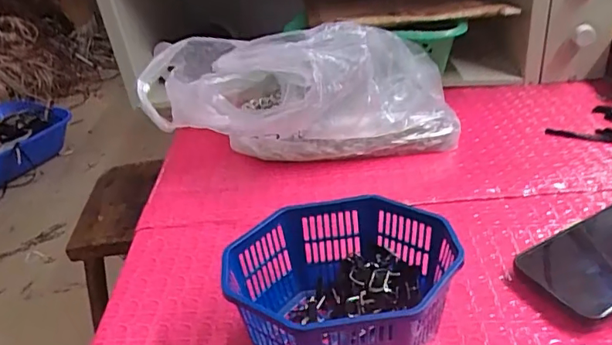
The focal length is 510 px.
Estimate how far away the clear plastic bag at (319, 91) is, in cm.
59.7
